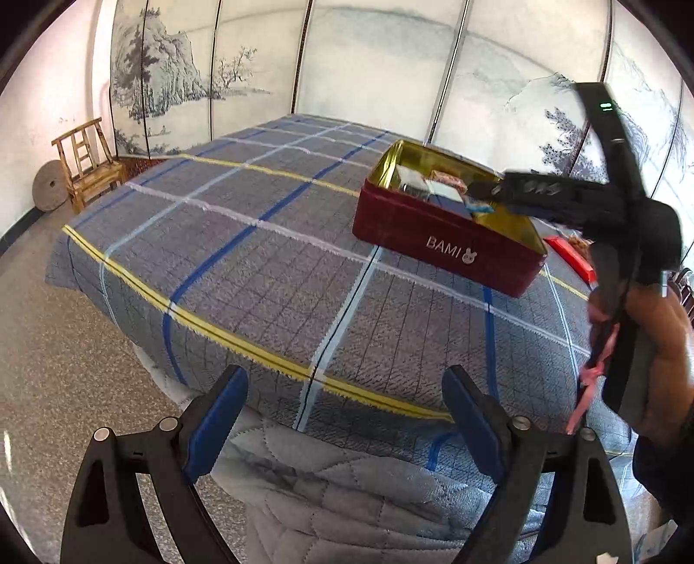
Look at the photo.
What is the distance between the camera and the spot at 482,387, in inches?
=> I'd say 5.7 in.
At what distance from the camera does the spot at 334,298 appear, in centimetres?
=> That's 17.7 cm.
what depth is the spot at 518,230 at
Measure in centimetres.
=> 25.4 cm from the camera.
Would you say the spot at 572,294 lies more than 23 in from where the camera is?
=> no
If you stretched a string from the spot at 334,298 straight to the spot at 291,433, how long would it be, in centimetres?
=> roughly 10.3 cm
